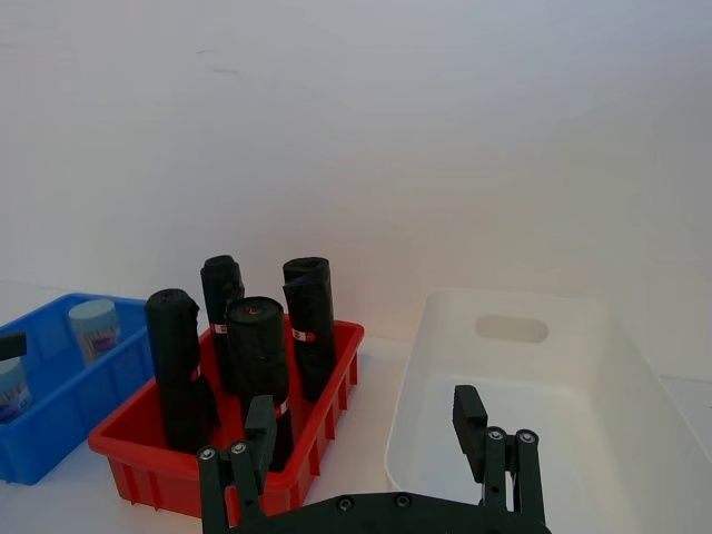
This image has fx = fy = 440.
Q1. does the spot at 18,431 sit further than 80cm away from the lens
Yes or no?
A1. No

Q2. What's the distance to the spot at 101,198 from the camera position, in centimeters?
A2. Estimated at 67.0cm.

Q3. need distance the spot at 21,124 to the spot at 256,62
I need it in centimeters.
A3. About 40.6cm.

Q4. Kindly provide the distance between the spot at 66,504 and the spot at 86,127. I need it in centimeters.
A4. I get 50.2cm.

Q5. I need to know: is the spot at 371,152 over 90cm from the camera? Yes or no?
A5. No

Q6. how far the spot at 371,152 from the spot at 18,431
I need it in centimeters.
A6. Around 44.2cm.

